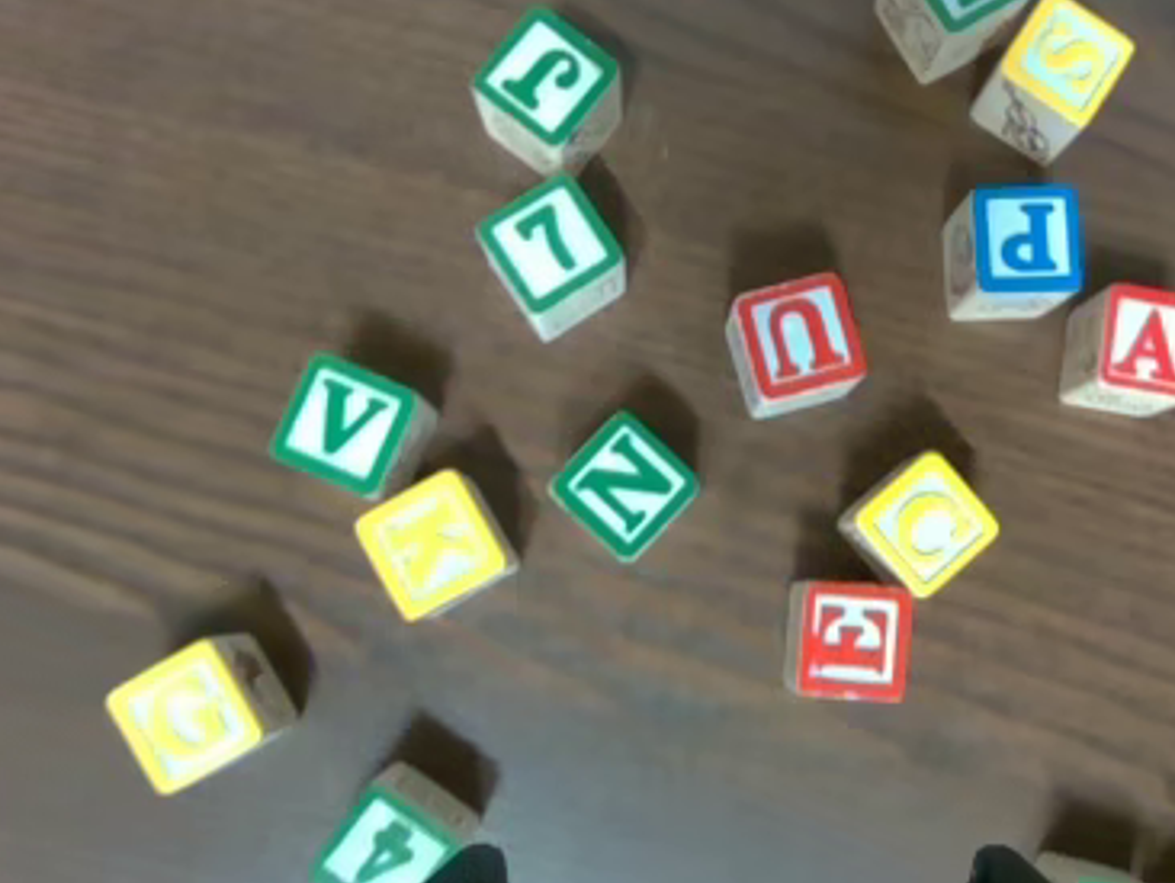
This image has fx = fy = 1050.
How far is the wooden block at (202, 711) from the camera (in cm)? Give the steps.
Actual span ≈ 3.0 cm
Endpoints: (170, 656), (230, 759)
Span in pixels = sqrt((230 - 170)^2 + (759 - 656)^2) = 119 px
Distance = focal length * actual span / span in pixels = 1050 * 3.0 / 119 = 26.5 cm
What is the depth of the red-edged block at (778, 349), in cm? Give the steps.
Actual span ≈ 3.3 cm
Endpoints: (737, 361), (854, 328)
Span in pixels = sqrt((854 - 737)^2 + (361 - 328)^2) = 122 px
Distance = focal length * actual span / span in pixels = 1050 * 3.3 / 122 = 28.4 cm
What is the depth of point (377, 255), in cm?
30.3
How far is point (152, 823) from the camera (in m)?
0.291
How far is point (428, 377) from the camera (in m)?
0.302
